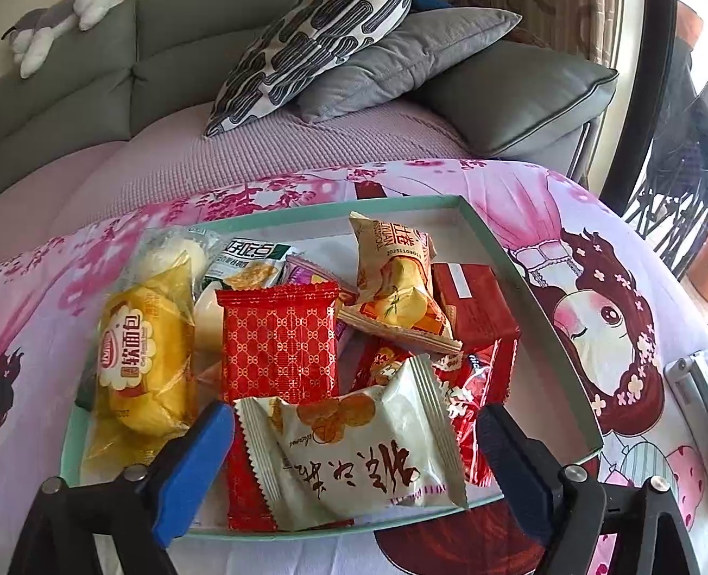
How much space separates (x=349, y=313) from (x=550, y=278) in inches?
7.19

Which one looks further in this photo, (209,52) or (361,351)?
(209,52)

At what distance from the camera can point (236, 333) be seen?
14.9 cm

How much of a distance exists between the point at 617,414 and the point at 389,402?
0.549 ft

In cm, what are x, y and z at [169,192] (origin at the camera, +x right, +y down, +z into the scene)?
(-24.8, -13.3, 39.2)

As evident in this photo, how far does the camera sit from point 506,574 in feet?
0.337

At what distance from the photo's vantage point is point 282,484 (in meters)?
0.122

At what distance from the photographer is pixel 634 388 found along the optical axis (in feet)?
0.543

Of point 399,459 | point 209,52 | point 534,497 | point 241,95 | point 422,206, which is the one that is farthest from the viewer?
point 209,52

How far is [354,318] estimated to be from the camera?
0.534 feet

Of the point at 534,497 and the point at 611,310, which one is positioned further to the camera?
the point at 611,310

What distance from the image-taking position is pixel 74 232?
1.129 feet

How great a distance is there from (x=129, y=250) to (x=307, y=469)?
0.969ft

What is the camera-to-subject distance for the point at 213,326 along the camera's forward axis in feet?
0.587

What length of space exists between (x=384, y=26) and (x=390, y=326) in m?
0.468

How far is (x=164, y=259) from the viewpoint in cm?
20.4

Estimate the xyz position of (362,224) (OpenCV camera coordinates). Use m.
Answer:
(0.006, -0.041, 0.217)

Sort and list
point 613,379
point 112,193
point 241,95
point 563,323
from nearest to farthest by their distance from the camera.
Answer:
point 613,379, point 563,323, point 112,193, point 241,95

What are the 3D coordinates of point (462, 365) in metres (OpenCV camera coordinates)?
(0.050, 0.035, 0.145)

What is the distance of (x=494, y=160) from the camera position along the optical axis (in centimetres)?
42.4

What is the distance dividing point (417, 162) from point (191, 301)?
0.319 meters

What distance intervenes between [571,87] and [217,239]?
0.528 m

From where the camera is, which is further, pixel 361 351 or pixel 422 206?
pixel 422 206
